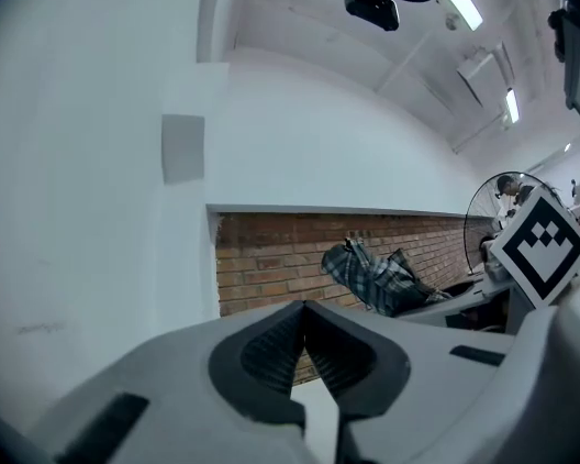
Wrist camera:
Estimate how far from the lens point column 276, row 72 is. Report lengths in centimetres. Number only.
100.8
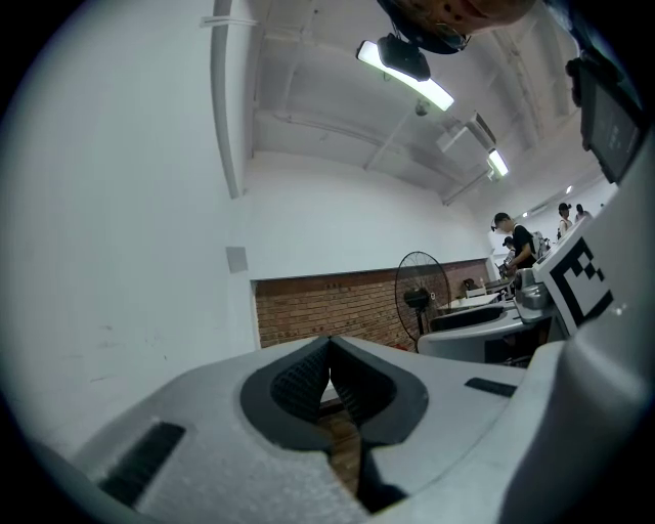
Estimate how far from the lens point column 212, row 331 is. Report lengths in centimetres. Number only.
66.8
